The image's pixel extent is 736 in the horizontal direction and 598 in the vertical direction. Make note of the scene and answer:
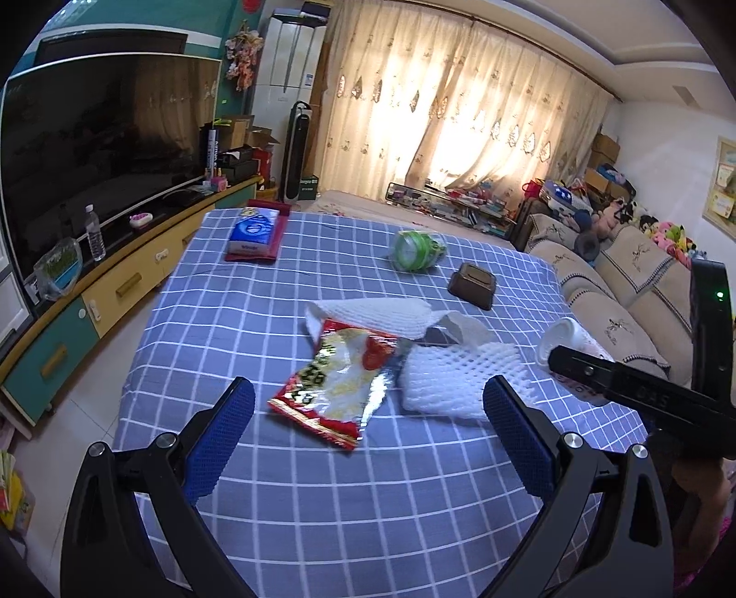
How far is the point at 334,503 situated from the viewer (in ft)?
0.490

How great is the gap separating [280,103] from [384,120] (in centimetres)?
100.0

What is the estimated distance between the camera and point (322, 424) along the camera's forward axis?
0.187m

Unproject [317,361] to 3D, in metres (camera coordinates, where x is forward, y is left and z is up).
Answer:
(0.217, 0.038, -0.046)

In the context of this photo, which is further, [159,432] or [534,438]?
[159,432]

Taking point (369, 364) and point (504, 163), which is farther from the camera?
point (504, 163)

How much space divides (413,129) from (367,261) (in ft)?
8.406

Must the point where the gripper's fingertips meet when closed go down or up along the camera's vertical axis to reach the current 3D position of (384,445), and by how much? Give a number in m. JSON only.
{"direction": "down", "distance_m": 0.070}

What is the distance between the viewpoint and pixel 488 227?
2355 mm

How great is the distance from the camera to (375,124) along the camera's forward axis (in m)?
2.338

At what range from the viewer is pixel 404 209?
239.3cm

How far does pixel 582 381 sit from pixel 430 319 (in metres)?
0.154

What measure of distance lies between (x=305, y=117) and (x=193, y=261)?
211.5 cm

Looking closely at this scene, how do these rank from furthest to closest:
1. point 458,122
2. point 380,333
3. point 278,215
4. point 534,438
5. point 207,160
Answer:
point 458,122 → point 207,160 → point 278,215 → point 380,333 → point 534,438

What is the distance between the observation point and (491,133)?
220.7 cm

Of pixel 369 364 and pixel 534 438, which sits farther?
pixel 369 364

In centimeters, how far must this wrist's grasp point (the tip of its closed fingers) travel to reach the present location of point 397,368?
9.9

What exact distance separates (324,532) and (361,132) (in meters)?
2.890

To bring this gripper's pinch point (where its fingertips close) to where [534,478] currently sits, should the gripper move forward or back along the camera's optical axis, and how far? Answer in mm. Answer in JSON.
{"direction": "back", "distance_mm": 71}

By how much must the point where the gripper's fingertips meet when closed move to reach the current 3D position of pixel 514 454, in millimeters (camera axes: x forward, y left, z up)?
(-54, -50, -17)

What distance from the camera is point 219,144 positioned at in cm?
149.2

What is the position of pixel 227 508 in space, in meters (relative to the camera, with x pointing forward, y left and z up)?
(0.127, 0.087, -0.129)

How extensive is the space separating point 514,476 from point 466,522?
61 mm

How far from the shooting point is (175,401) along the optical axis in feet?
0.564

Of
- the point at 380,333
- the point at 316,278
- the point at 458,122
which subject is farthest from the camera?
the point at 458,122

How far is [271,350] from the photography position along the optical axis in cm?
23.7

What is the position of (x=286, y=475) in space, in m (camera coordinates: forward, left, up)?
(0.157, 0.053, -0.114)
